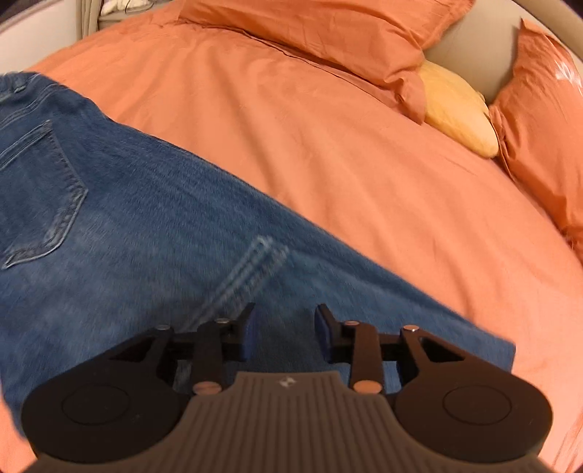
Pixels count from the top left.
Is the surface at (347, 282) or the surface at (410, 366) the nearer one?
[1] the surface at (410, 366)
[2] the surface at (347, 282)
1
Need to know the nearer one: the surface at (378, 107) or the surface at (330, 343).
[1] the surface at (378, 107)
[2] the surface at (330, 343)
2
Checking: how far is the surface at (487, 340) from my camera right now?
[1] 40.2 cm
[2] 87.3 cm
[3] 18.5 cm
3
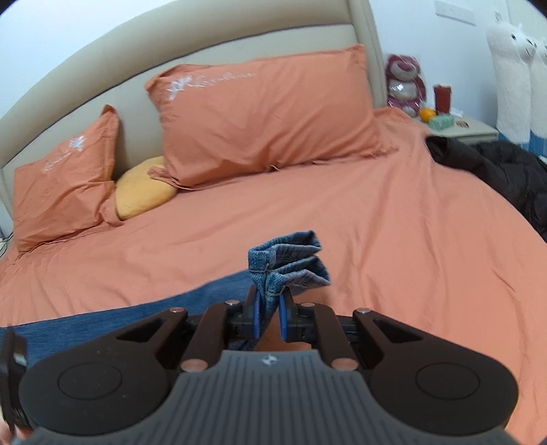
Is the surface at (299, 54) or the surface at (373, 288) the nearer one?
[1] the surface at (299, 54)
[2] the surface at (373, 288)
2
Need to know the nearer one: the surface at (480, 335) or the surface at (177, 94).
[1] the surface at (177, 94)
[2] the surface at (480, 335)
2
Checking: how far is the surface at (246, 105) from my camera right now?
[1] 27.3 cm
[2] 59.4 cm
2
